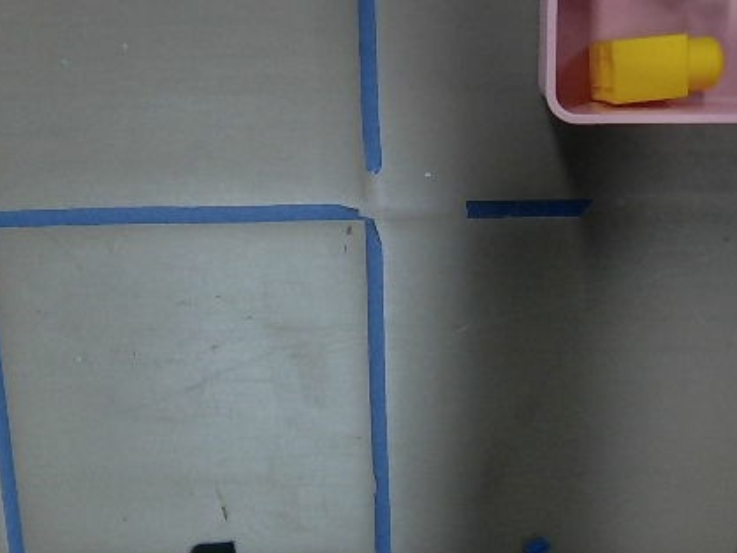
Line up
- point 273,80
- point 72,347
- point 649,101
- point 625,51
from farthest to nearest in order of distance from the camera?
1. point 72,347
2. point 273,80
3. point 649,101
4. point 625,51

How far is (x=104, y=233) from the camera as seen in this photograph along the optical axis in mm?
510

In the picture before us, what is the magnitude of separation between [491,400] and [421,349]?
0.056 metres

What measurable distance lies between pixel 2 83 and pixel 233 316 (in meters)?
0.192

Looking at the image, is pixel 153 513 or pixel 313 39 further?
pixel 153 513

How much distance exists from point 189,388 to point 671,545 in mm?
328

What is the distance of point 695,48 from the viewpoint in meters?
0.399

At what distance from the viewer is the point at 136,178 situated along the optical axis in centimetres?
50.1

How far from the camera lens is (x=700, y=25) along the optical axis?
448 mm

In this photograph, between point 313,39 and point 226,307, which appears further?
point 226,307

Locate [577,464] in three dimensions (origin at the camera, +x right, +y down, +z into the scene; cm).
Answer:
(13.4, 12.0, 51.7)

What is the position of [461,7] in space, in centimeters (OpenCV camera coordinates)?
(5.3, -15.4, 46.1)

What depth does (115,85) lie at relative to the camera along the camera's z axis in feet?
1.607

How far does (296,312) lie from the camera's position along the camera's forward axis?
20.12 inches

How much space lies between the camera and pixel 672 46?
0.395m

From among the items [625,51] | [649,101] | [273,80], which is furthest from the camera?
[273,80]

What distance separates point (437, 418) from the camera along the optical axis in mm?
518

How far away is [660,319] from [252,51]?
294 mm

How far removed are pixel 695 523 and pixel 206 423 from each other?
0.323 meters

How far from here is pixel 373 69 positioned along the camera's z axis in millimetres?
474

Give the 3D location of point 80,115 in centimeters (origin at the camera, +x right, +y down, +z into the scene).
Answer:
(-17.1, -9.6, 49.6)

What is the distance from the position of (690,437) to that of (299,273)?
0.877 feet
